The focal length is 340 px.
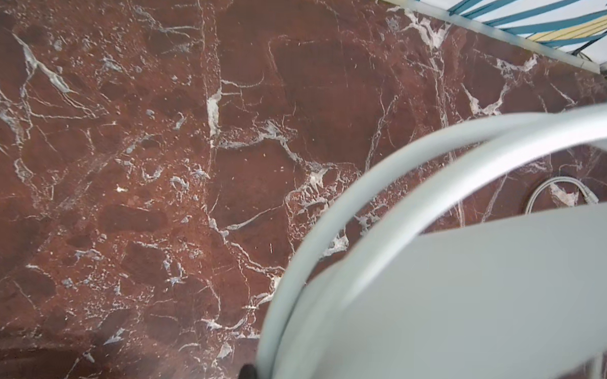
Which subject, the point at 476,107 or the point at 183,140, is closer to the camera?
the point at 183,140

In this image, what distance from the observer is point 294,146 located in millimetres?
351

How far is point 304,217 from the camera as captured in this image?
350mm

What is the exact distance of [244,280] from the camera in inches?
12.50

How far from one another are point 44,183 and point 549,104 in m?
0.644

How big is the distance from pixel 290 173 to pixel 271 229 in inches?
2.20

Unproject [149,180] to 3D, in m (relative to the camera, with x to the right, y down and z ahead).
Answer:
(-0.134, -0.007, 0.286)

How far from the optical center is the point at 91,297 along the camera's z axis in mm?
259

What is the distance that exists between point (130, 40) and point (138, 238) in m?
0.162

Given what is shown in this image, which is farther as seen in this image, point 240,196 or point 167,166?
point 240,196

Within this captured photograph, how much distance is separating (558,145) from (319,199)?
300 mm

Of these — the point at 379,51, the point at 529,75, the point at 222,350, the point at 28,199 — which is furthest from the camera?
the point at 529,75

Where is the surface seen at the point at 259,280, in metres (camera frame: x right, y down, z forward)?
(-0.043, 0.080, 0.324)

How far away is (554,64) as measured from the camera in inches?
22.01

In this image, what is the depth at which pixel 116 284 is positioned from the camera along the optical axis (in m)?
0.268

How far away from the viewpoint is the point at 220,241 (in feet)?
1.015

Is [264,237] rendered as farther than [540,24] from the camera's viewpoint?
No

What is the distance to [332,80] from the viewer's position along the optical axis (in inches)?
14.89

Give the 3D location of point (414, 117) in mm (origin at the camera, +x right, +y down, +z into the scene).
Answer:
(129, -81, 426)

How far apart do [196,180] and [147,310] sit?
0.111m

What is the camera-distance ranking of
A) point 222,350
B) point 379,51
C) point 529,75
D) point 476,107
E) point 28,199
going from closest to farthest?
point 28,199, point 222,350, point 379,51, point 476,107, point 529,75

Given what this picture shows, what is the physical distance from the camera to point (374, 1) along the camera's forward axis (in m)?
0.412

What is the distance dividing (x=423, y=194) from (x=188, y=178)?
269mm
